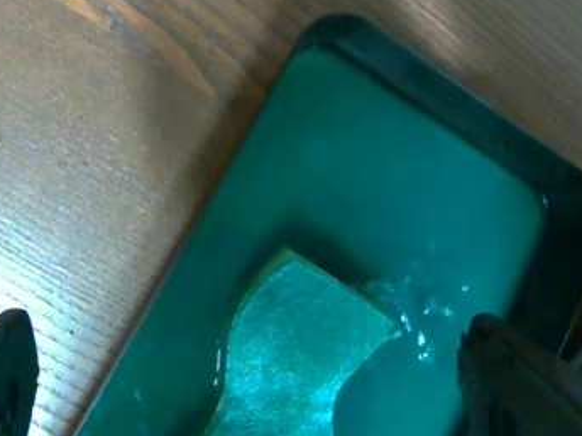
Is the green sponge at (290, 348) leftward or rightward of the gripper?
Measured against the claw, the green sponge at (290, 348) lies right.
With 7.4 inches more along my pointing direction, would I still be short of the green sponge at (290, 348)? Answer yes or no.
no
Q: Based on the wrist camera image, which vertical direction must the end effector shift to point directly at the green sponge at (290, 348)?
To face the green sponge at (290, 348) head-on, the arm should shift in its camera frame down.
